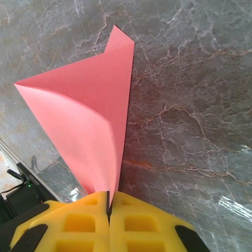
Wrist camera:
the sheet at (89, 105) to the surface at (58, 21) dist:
7.4 cm
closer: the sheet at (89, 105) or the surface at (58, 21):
the sheet at (89, 105)
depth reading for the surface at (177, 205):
14.1 cm
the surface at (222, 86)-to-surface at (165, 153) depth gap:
4.0 cm
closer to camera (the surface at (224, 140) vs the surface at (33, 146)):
the surface at (224, 140)
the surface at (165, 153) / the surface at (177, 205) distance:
4.2 cm
